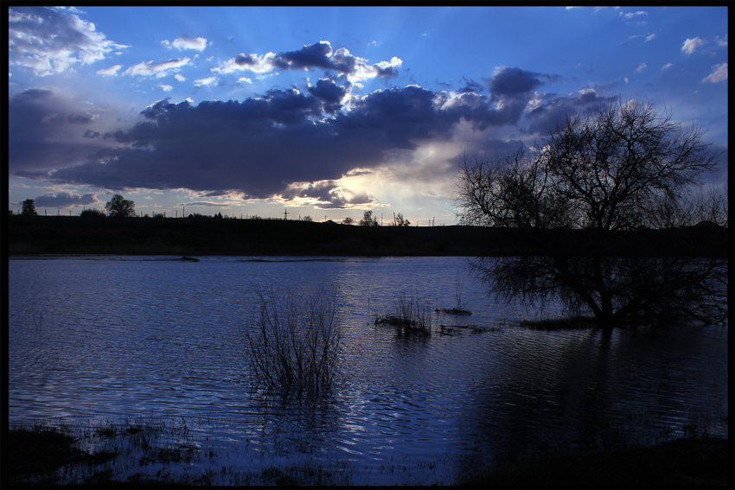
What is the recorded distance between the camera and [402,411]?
8.70 m

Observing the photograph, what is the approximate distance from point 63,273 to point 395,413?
125 ft

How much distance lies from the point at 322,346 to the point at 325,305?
9805 mm

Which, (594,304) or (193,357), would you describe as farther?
(594,304)

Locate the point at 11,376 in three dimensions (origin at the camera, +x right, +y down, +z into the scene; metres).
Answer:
(-7.90, 2.92, 10.68)

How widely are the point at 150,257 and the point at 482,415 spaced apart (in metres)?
62.7

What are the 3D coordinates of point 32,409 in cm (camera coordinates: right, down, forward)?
(-590, 289, 848)

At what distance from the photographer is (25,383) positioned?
10.2m

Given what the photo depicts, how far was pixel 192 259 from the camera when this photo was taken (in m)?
58.9

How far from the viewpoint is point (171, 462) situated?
20.3 feet

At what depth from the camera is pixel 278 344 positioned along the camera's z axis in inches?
394

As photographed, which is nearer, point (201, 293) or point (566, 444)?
point (566, 444)

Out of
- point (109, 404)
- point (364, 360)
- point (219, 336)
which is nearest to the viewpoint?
point (109, 404)

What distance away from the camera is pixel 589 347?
14.6 m

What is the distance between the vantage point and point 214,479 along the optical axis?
18.8ft

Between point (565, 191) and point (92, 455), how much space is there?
15.8 m

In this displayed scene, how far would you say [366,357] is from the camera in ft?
42.6

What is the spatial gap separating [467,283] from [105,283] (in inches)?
968

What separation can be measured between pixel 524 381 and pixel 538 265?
7006mm

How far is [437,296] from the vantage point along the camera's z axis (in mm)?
27188

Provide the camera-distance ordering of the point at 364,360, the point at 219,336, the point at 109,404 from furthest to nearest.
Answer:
the point at 219,336 → the point at 364,360 → the point at 109,404

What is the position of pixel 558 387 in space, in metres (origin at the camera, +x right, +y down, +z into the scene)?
(4.05, 3.03, 10.23)

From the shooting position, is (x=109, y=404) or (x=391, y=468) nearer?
(x=391, y=468)
